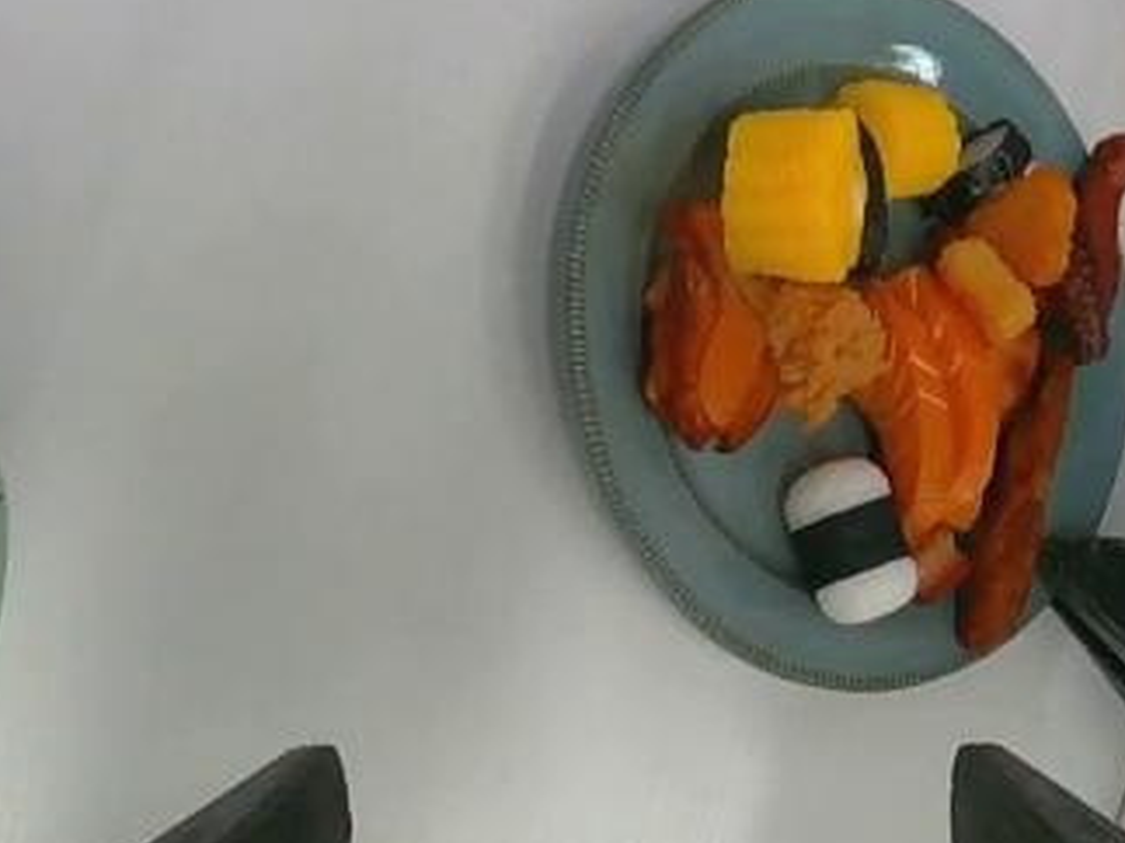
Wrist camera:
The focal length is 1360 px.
<question>For a person standing where the camera is and facing the same way, which hand, left or right, is farther from the black-and-white roll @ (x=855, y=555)?</question>
<answer>Left</answer>
<question>Suppose the left side of the image were blacked out. Would the black-and-white roll be hidden?</question>
<answer>No</answer>
